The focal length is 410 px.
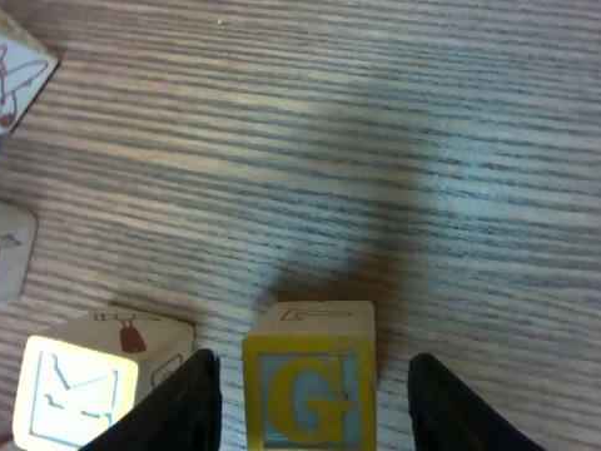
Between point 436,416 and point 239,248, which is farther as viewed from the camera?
point 239,248

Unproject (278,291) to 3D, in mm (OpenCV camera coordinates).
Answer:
(-6, 20, 122)

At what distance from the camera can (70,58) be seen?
0.132 meters

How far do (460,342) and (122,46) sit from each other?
0.443 ft

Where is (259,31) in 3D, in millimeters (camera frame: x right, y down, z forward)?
(-12, -57, 120)

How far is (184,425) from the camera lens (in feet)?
0.205

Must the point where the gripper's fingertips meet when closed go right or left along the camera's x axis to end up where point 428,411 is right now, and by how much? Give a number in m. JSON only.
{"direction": "right", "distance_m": 0.020}

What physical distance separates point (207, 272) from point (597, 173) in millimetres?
114

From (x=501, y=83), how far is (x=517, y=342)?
72 mm

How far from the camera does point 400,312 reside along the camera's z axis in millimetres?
116

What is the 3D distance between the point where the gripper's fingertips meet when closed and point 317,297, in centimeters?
2.9

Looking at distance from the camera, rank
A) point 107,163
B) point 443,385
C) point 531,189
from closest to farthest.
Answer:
point 443,385 < point 531,189 < point 107,163

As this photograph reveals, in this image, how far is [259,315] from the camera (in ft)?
0.407

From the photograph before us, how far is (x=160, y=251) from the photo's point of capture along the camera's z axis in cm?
12.9

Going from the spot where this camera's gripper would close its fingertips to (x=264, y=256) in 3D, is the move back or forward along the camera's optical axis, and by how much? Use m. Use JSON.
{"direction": "forward", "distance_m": 0.028}

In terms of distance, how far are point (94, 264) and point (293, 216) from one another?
0.067 meters

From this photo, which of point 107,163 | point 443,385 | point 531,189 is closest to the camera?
point 443,385

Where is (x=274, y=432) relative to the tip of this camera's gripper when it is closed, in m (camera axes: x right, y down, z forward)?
(-0.011, 0.009, -0.008)

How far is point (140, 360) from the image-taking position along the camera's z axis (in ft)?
0.328

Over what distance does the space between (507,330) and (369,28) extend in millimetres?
94

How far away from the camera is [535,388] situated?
0.110 metres

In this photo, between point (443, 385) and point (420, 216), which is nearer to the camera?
point (443, 385)

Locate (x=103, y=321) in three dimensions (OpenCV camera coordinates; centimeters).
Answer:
(-5.6, 2.7, 11.8)

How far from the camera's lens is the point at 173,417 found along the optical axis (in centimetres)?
6.5

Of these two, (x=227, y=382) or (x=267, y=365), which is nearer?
(x=267, y=365)

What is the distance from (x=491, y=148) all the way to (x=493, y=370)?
62 millimetres

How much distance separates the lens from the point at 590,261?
105mm
